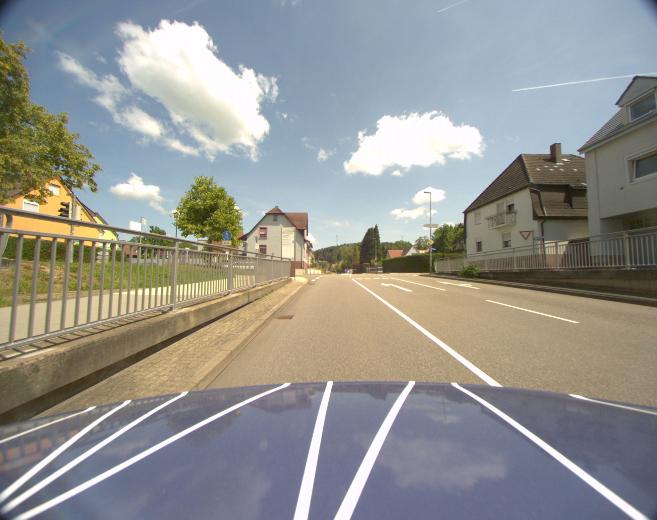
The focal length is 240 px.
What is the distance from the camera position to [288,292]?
11863 millimetres

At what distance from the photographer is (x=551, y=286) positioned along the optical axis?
1085cm

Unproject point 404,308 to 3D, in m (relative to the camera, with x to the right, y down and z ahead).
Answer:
(2.54, 1.64, 8.09)

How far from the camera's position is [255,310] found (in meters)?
7.50

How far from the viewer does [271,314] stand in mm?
7071

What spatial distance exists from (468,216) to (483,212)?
236 centimetres

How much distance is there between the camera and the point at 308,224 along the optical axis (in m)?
45.1

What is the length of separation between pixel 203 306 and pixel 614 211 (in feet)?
68.3

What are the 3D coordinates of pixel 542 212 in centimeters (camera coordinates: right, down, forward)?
(1599, -352, 1795)

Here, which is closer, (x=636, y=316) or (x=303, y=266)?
(x=636, y=316)

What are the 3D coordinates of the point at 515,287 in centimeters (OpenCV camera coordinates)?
(920, 136, 1184)

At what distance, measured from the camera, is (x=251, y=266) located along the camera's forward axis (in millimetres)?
8494

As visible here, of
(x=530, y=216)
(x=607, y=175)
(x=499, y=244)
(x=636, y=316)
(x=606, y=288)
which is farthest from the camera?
(x=499, y=244)

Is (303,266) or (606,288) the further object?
(303,266)

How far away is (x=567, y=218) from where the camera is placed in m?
17.9

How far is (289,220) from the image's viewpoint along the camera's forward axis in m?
38.6

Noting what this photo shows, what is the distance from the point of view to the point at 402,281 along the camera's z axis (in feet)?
61.5

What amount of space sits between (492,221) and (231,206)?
23822 mm

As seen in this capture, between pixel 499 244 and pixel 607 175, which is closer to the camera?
pixel 607 175

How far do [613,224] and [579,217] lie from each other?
4317 millimetres

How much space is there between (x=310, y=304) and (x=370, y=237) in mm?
64791

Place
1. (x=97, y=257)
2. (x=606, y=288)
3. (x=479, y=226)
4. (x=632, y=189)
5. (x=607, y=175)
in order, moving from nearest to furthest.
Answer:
(x=97, y=257), (x=606, y=288), (x=632, y=189), (x=607, y=175), (x=479, y=226)

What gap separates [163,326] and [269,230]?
3594 cm
